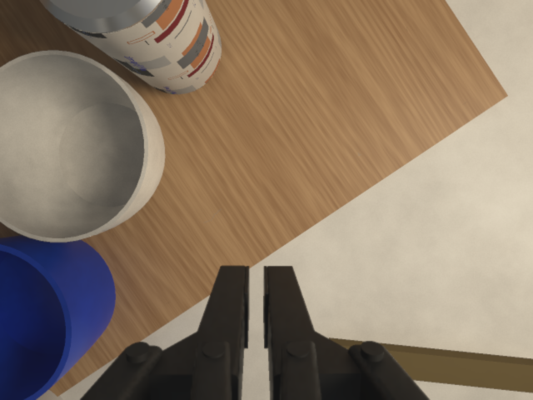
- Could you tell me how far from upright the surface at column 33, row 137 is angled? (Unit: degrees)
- 18°
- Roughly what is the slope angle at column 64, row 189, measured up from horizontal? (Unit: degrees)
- 64°
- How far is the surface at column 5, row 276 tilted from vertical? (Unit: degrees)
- 90°
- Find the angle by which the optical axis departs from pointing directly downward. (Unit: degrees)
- 4°
